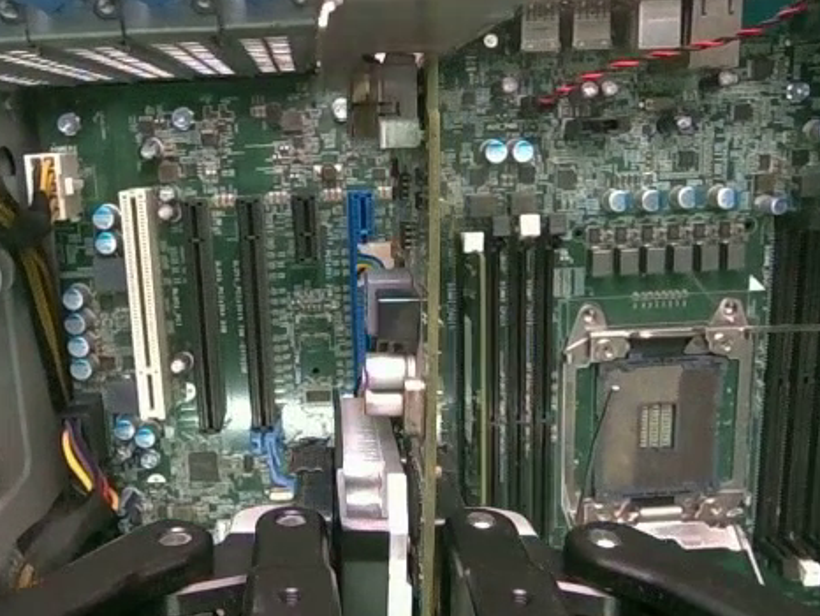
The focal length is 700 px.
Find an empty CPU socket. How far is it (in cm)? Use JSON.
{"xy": [655, 425], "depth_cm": 27.8}
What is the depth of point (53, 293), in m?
0.255
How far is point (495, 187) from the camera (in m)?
0.262
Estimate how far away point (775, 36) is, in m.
0.254
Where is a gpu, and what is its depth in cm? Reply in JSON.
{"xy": [377, 483], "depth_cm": 12.3}
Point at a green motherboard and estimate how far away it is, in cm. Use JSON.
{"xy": [294, 143], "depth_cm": 25.8}
